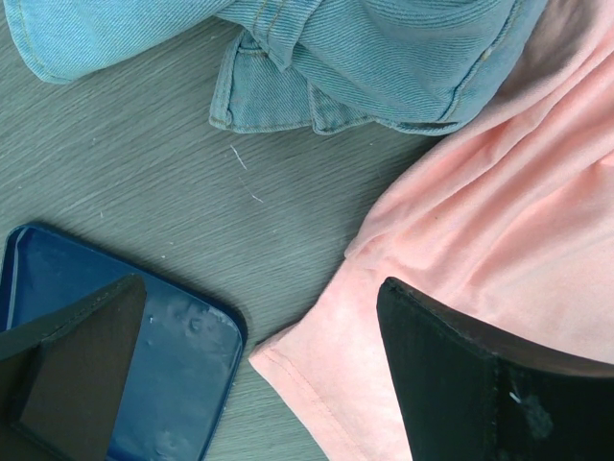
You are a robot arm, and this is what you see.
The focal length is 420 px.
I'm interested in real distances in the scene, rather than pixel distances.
Distance between the spot at pixel [519, 143] and the spot at pixel [55, 160] please
27.4 cm
Give the range difference of the spot at pixel [35, 313] relative to the spot at pixel [358, 104].
11.7 cm
Measure the straight-line distance from the spot at pixel [35, 313] to the spot at pixel [554, 177].
34.9 cm
Quick sanity check: the spot at pixel [324, 240] more than 50 cm out from the camera? Return a boolean.
false
Work out how far the spot at pixel [364, 316] is from the spot at pixel [358, 104].
12.8 cm
From the camera, how far is the spot at pixel [364, 316]?
25.3 cm
How far off is the spot at pixel [55, 160] from whoever took this picture?
26.2 cm
Work out how far the spot at pixel [519, 143] is from the camera's viewpoint.
20.4 cm
